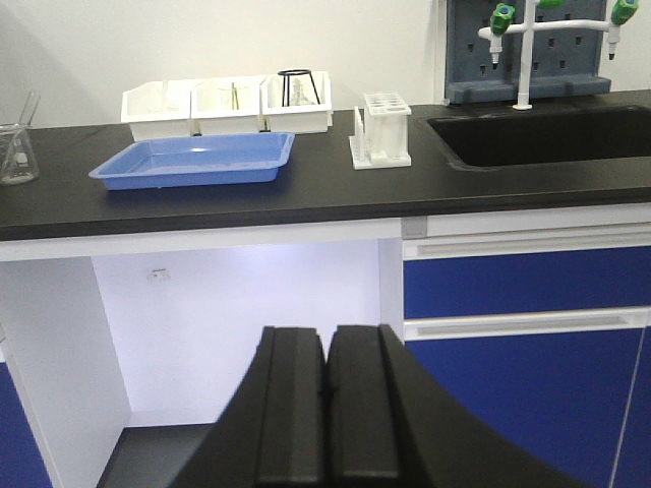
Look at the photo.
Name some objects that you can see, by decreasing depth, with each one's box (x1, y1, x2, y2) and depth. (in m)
- gray drying rack: [446, 0, 610, 104]; 1.312 m
- white plastic bin: [121, 79, 201, 141]; 1.286 m
- white plastic bin: [191, 76, 263, 135]; 1.216 m
- black sink: [428, 106, 651, 167]; 1.180 m
- black wire stand: [277, 69, 320, 107]; 1.167 m
- white plastic bin: [261, 71, 333, 133]; 1.139 m
- blue plastic tray: [88, 132, 295, 190]; 1.037 m

